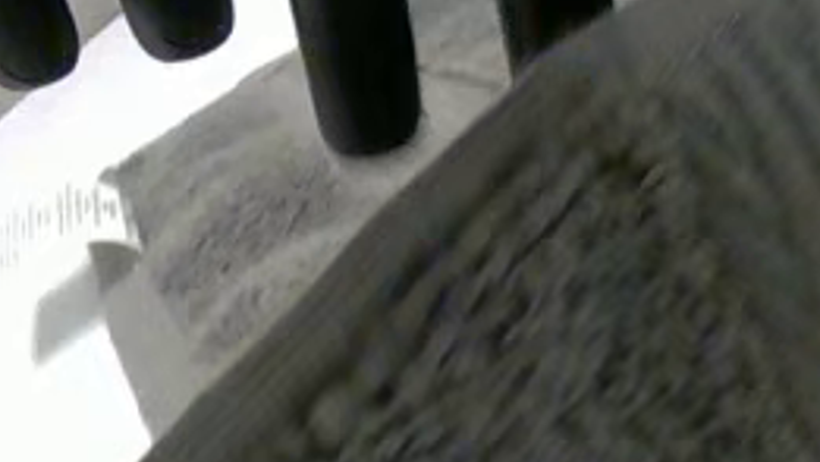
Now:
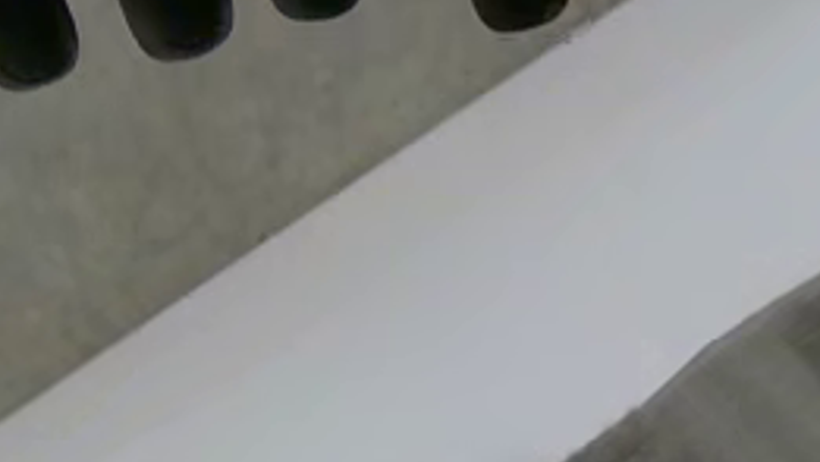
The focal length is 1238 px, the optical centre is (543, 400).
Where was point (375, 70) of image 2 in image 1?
out of view
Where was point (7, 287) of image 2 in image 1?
out of view
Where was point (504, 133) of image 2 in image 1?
[53, 113]
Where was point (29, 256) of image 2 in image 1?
out of view
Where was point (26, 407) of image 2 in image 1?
out of view
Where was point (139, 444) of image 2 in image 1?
out of view
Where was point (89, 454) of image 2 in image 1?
out of view
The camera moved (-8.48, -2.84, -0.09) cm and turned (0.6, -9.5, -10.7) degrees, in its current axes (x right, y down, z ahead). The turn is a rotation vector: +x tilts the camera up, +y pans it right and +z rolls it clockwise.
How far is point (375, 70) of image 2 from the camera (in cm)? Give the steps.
In image 1: out of view, so can't triangulate
Depth by eye ≈ 65.3 cm
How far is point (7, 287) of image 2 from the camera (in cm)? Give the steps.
In image 1: out of view, so can't triangulate
Depth by eye ≈ 61.9 cm
